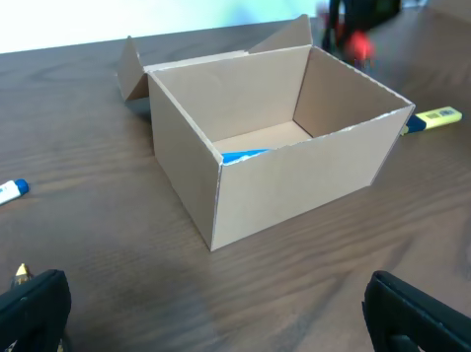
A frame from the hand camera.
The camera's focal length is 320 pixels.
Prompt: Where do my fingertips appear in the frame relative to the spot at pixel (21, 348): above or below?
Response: The fingertips appear above the spot at pixel (21, 348) in the frame.

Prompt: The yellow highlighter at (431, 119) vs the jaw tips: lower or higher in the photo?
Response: The yellow highlighter at (431, 119) is higher in the photo.

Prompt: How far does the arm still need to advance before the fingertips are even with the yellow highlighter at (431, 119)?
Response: Looking down the gripper's axis, the fingertips are behind the yellow highlighter at (431, 119) by 33.4 cm.

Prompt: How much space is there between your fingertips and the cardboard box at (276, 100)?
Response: The cardboard box at (276, 100) is located 32.3 cm from the end effector's fingertips.

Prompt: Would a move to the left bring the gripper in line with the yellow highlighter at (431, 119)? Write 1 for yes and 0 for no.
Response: 0

